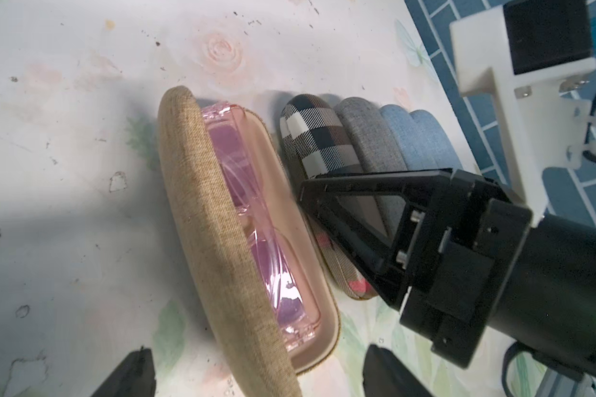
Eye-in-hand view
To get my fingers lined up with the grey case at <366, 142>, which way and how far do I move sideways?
Right by 9.6 cm.
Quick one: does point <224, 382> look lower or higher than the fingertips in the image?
Lower.
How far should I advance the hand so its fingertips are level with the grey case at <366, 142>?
20.0 cm.
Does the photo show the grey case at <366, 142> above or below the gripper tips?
Above.
